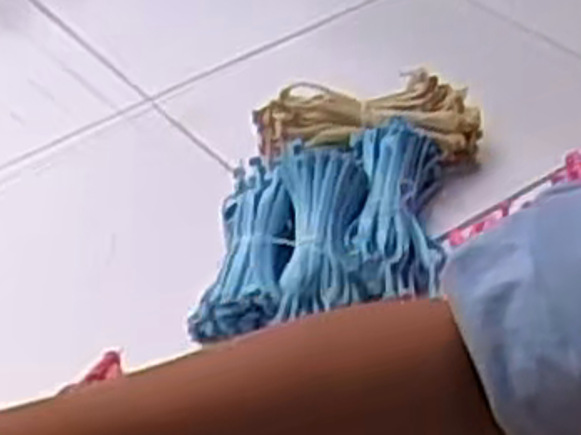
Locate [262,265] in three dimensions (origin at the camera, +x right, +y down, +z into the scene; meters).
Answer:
(-0.022, 0.040, 0.967)

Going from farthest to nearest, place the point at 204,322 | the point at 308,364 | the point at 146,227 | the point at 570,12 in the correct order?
the point at 570,12
the point at 146,227
the point at 204,322
the point at 308,364

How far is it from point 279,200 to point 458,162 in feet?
0.597

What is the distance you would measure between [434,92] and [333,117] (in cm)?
10.0

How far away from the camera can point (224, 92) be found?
4.180ft

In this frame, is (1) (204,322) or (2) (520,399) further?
(1) (204,322)

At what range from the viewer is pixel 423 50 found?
56.00 inches

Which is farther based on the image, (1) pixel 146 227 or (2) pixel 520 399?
(1) pixel 146 227

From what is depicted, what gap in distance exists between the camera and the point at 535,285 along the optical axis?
12.41 inches

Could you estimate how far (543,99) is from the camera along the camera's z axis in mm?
1501

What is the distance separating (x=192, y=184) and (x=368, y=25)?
28.0cm

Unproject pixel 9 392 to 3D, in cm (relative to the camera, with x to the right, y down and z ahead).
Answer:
(-31.9, 19.9, 134.9)

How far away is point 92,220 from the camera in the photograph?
1264 millimetres

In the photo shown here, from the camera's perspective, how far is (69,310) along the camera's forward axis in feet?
4.355

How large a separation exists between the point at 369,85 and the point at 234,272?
0.513 metres

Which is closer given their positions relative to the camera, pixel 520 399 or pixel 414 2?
pixel 520 399

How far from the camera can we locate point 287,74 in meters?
1.336

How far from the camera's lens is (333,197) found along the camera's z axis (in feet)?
3.367

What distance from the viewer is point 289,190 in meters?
1.044

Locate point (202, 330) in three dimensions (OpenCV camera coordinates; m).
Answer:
(-0.070, 0.091, 0.950)

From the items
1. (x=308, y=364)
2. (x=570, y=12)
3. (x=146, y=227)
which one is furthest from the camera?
(x=570, y=12)

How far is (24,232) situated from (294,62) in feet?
1.158

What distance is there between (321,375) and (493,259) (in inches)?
2.46
